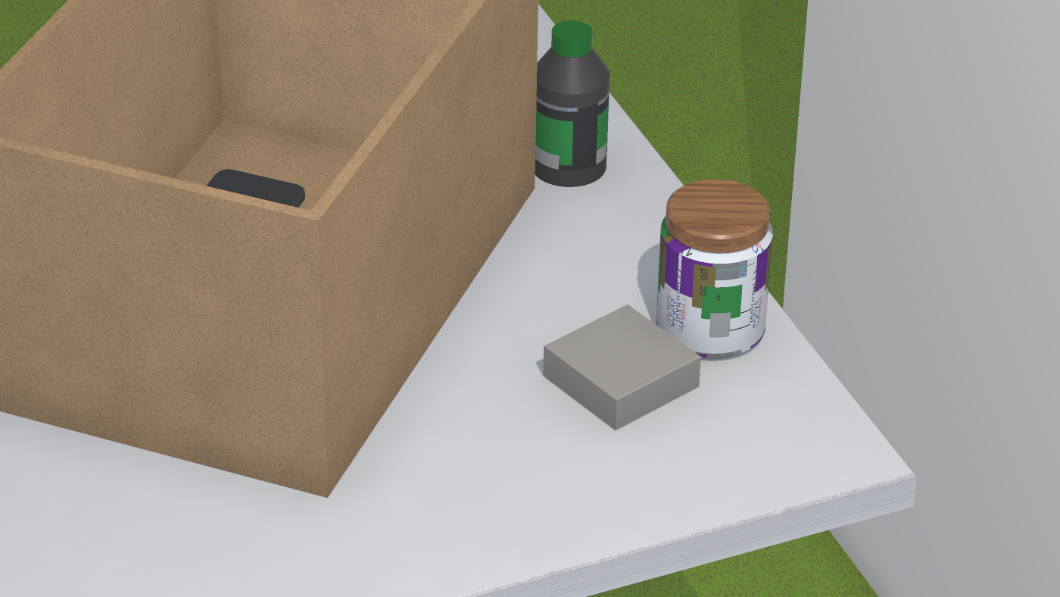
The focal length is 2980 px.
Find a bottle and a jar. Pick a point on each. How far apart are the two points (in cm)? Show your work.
Bottle: at (572, 108), depth ≈ 217.6 cm
Jar: at (715, 267), depth ≈ 200.0 cm
Difference across the image ≈ 15.1 cm
Depth difference = 217.6 - 200.0 = 17.6 cm
Distance = sqrt(difference across the image^2 + depth difference^2) = sqrt(15.1^2 + 17.6^2) = 23.2 cm
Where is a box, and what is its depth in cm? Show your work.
Location: (621, 367)
Edge pixels: (568, 394), (675, 338)
Size in the image = sqrt((675 - 568)^2 + (394 - 338)^2) = 121 px
Actual size ≈ 8.3 cm
Depth = focal length * actual size / size in the image = 2980 * 8.3 / 121 = 204.4 cm
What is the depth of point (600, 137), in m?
2.204
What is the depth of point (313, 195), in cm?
220.0
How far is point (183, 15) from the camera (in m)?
2.163
